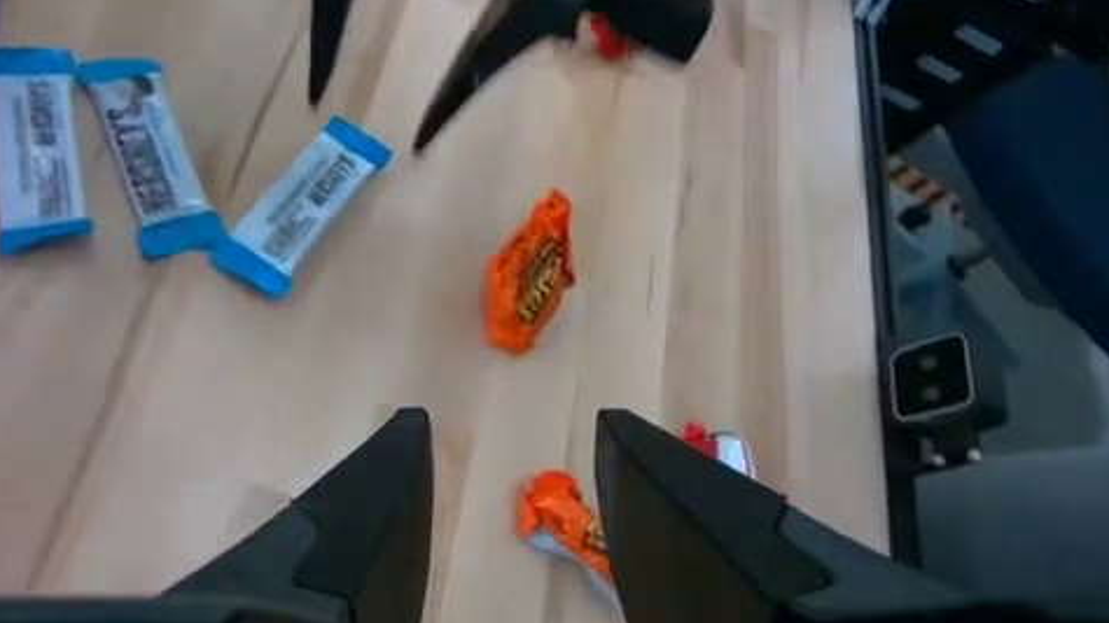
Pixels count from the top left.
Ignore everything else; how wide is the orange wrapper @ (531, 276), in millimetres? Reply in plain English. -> 34 millimeters
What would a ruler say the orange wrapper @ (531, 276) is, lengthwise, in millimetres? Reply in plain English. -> I'd guess 66 millimeters.
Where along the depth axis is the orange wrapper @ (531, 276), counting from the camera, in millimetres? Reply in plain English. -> The depth is 337 millimeters.
